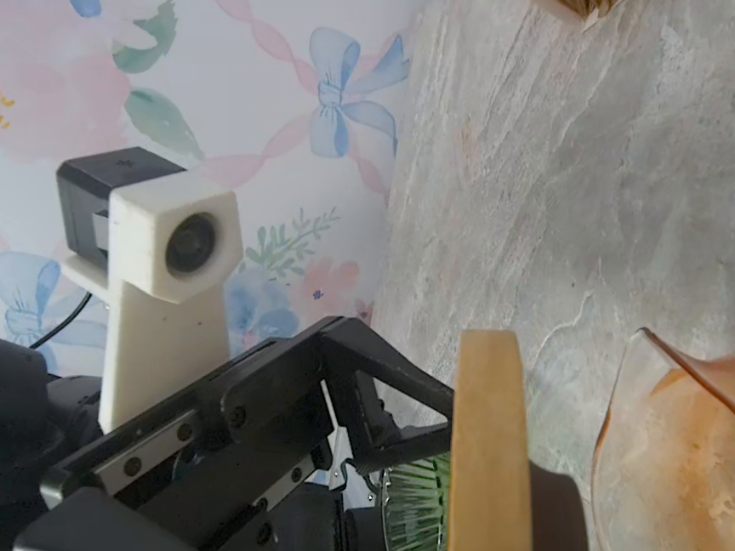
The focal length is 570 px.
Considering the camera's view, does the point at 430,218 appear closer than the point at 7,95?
Yes

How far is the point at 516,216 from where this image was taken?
0.421 metres

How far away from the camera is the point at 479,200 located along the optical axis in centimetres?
48.3

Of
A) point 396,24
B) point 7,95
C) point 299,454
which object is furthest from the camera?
point 396,24

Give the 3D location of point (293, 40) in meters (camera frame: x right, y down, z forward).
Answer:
(-0.079, -0.261, 0.727)

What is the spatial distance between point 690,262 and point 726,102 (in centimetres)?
7.2

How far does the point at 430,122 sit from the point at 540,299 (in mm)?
294

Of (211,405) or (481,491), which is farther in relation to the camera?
(211,405)

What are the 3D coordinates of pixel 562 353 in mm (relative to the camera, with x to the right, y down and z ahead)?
(125, 47, 348)

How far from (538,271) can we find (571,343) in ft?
0.201

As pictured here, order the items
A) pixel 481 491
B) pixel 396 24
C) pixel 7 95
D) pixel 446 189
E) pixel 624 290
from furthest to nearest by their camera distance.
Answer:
pixel 396 24 > pixel 7 95 > pixel 446 189 > pixel 624 290 > pixel 481 491

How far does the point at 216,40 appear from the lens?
2.315 feet

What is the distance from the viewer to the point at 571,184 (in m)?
0.359

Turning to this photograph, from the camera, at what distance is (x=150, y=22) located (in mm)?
687

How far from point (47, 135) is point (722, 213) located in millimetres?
658

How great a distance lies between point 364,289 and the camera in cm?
81.0

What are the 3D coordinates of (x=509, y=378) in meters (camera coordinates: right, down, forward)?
(0.025, 0.017, 0.097)

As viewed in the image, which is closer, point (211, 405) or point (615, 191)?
point (211, 405)

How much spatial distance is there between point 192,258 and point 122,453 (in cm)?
6.6

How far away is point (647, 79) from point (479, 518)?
292 millimetres

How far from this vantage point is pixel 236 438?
0.735 ft

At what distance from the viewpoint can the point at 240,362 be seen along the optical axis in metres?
0.249

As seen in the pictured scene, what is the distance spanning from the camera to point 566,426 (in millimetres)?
338
